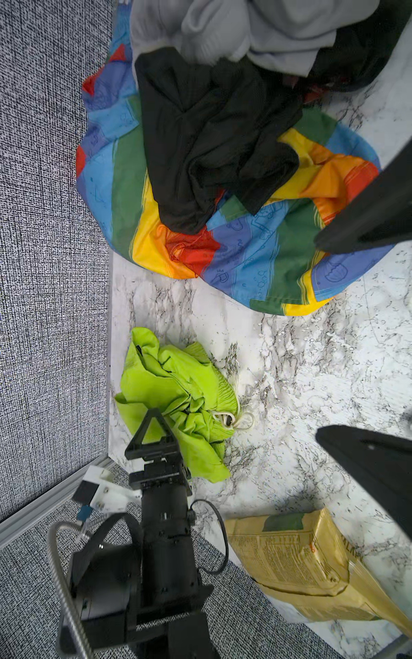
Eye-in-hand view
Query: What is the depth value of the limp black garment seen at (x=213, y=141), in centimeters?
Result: Looking through the camera, the limp black garment seen at (x=213, y=141) is about 25.3 cm away.
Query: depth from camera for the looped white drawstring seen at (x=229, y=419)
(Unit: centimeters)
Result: The camera's distance to the looped white drawstring seen at (x=229, y=419) comes out to 43.0 cm.
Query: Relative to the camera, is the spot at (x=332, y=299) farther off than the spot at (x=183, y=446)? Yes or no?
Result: no
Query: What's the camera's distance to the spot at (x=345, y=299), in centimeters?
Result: The z-distance from the camera to the spot at (x=345, y=299) is 30.3 cm.
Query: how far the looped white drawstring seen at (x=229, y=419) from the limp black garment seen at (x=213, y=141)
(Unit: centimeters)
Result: Straight-line distance, the looped white drawstring seen at (x=229, y=419) to the limp black garment seen at (x=213, y=141): 41.0 cm.
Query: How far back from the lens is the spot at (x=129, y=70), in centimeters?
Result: From the lens, the spot at (x=129, y=70) is about 34.5 cm away.
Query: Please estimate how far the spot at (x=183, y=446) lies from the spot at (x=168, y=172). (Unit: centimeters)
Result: The segment joining the spot at (x=183, y=446) and the spot at (x=168, y=172) has a length of 42.3 cm.
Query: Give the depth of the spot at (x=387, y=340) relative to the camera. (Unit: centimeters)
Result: Seen from the camera, the spot at (x=387, y=340) lies at a depth of 29.1 cm.
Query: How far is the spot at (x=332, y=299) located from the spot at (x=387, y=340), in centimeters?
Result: In the real scene, the spot at (x=332, y=299) and the spot at (x=387, y=340) are separated by 7.9 cm, point to point.
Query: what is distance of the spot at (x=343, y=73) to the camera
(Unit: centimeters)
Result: Along the camera's viewing axis, the spot at (x=343, y=73) is 22.6 cm out.
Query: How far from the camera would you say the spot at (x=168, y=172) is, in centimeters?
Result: In this image, the depth of the spot at (x=168, y=172) is roughly 31.2 cm.
